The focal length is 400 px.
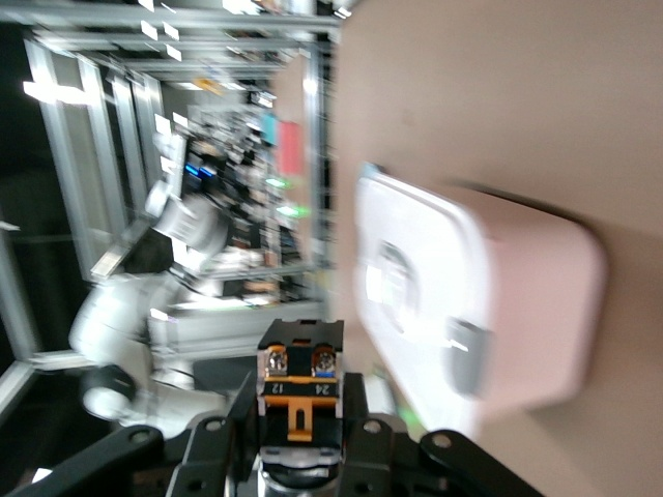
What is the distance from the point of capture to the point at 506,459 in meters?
0.534

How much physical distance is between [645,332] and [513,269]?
0.126m

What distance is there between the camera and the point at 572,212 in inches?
15.78

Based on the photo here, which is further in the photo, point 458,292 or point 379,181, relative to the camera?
point 379,181

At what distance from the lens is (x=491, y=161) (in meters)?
0.530

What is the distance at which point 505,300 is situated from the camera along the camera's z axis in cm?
32.9

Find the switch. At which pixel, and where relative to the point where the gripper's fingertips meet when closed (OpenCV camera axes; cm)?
(300, 399), offset (0.0, -1.1, -3.2)

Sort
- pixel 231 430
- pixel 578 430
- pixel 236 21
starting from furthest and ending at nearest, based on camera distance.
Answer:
pixel 236 21
pixel 578 430
pixel 231 430

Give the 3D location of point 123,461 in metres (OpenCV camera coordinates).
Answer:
(-0.053, 0.054, 0.101)

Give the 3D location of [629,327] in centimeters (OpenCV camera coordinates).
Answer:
(25.8, 6.8, 34.7)

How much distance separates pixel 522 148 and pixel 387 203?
0.172 meters

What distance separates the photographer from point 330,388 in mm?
134

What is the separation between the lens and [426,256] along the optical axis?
0.380 meters

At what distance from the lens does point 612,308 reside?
36.2 cm

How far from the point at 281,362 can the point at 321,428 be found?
2.5 cm

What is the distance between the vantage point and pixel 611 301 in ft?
1.190

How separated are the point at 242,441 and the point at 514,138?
1.569 ft
